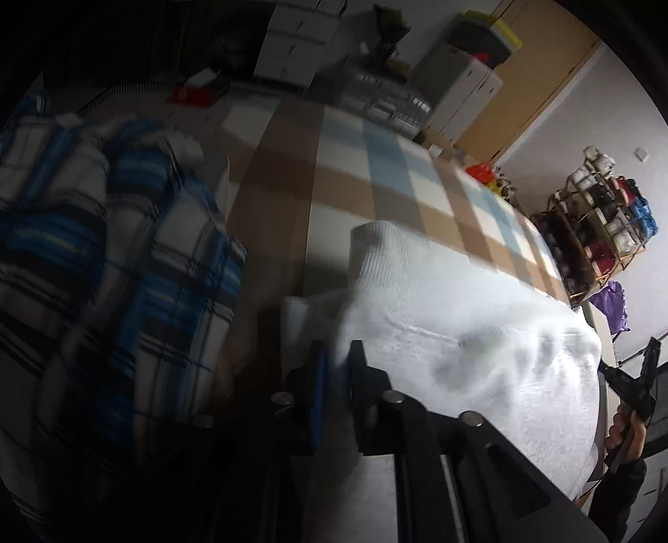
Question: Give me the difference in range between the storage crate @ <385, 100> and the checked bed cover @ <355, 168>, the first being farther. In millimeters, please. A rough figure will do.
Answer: 758

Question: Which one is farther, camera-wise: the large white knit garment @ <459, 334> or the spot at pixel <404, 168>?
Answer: spot at pixel <404, 168>

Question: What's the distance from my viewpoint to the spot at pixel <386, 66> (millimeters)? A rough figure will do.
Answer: 1037

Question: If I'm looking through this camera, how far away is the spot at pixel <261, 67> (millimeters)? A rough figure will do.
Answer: 997

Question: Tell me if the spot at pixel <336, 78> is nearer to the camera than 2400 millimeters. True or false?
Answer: True.

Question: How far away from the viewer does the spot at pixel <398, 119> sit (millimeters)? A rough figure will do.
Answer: 1079

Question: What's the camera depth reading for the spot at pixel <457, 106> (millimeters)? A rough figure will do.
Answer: 1111

